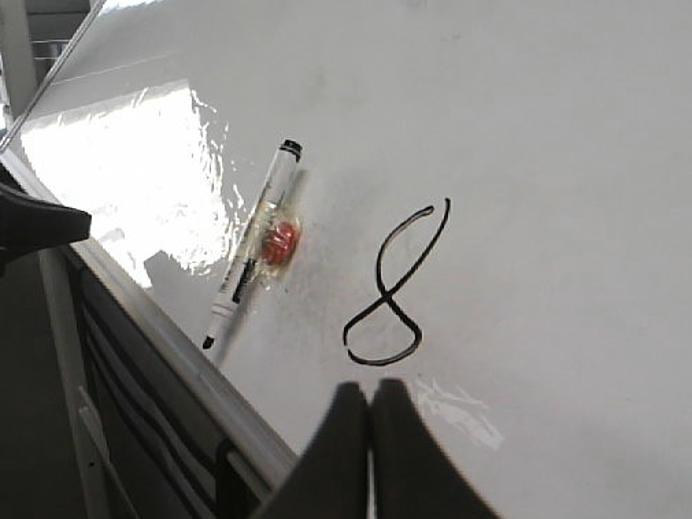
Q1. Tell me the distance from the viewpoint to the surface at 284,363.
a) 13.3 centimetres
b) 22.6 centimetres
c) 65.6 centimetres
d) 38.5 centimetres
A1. d

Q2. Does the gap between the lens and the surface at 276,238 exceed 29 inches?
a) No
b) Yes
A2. a

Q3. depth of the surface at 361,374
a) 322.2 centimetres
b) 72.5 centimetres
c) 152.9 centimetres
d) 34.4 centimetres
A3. d

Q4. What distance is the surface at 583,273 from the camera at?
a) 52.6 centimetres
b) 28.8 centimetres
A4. b

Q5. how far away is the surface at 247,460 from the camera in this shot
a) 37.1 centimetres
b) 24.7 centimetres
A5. a

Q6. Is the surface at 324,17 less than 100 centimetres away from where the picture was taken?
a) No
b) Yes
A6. b

